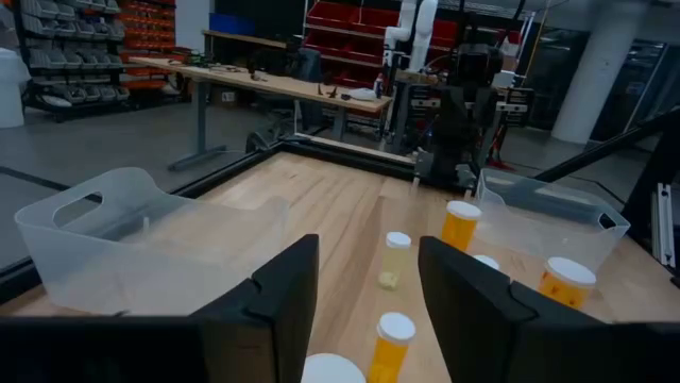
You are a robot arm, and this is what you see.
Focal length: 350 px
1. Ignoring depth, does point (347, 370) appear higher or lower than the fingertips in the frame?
Lower.
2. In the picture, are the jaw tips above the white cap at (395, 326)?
Yes.
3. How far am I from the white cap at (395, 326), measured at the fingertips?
16.2 centimetres.
